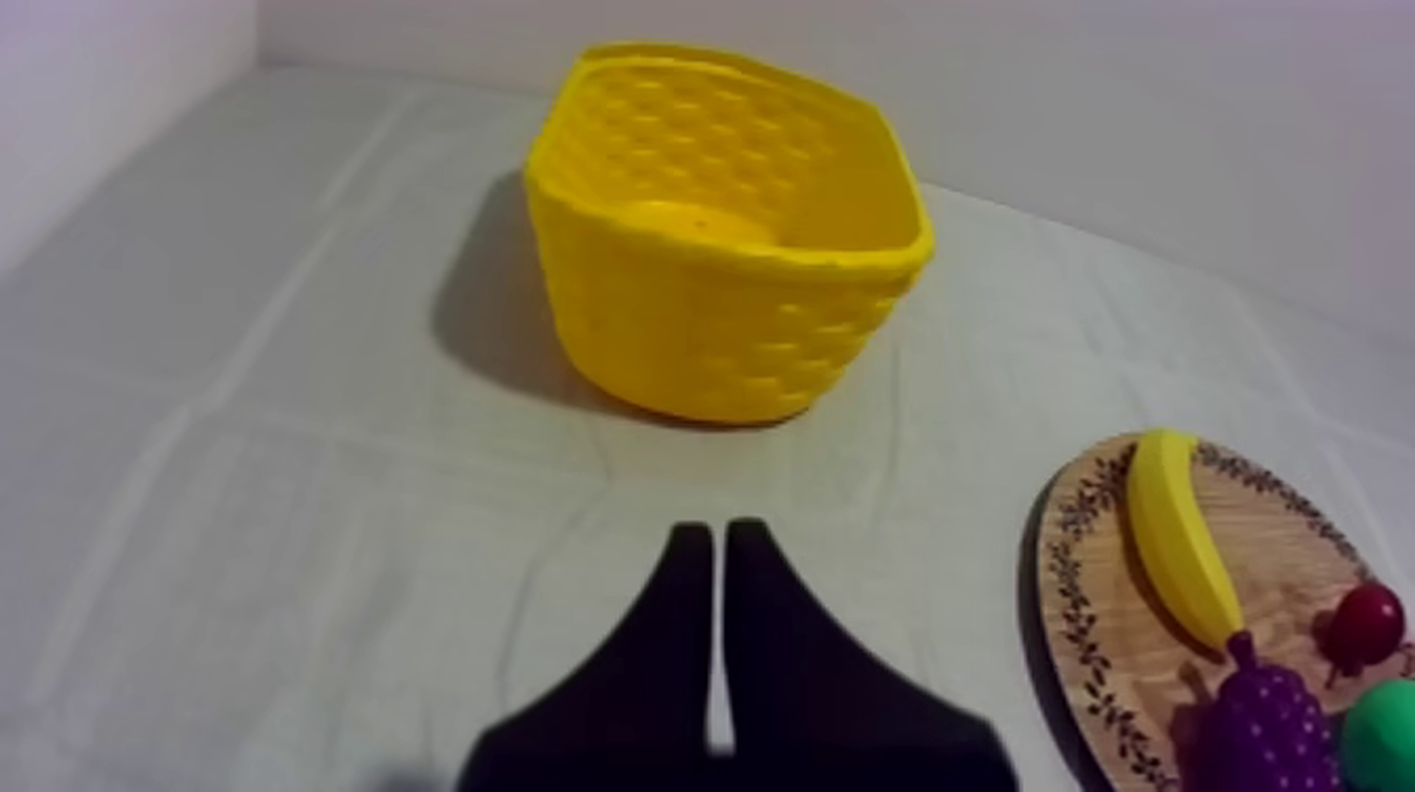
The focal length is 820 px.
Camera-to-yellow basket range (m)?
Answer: approx. 0.336 metres
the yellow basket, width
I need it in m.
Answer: approx. 0.174 metres
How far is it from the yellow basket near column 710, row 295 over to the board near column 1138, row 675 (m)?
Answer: approx. 0.273 metres
